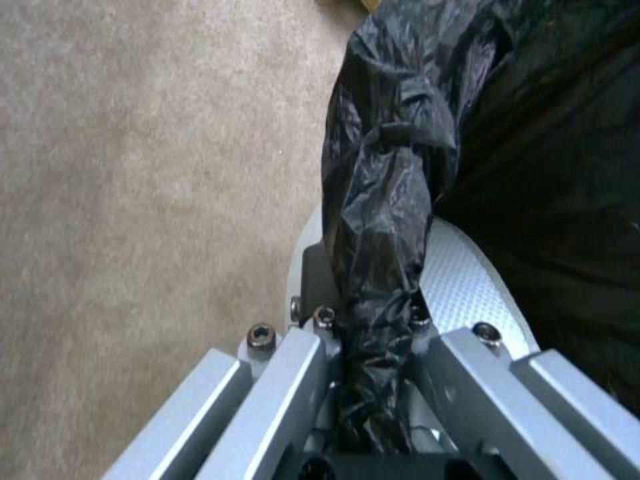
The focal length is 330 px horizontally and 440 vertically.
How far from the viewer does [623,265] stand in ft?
0.600

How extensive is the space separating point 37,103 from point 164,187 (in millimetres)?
148

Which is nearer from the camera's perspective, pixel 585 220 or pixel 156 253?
pixel 585 220

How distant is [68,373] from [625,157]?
0.469m

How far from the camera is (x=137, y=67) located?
1.382 ft

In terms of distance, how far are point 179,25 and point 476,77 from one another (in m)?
0.465

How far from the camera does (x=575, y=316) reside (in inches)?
8.14

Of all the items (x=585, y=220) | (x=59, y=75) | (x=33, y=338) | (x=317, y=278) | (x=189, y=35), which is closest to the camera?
(x=317, y=278)

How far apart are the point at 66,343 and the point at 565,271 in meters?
0.448

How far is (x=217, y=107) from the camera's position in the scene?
457 millimetres

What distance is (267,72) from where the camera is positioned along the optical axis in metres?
0.502

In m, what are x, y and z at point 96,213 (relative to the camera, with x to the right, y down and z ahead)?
(-0.256, -0.023, 0.372)

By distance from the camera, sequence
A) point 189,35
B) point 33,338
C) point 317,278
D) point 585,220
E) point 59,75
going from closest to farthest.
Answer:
point 317,278
point 585,220
point 33,338
point 59,75
point 189,35

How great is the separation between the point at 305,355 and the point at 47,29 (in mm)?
489

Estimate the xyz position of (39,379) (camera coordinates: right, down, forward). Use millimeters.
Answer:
(-282, 105, 325)

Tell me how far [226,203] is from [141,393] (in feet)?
0.642

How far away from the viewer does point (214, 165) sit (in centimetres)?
44.0

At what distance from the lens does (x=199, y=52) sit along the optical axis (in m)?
0.461

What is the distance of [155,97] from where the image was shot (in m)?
0.423

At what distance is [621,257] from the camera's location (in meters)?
0.183

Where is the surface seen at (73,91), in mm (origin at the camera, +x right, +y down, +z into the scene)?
(-294, -133, 385)

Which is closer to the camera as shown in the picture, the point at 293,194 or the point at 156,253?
the point at 156,253

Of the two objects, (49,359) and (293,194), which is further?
(293,194)
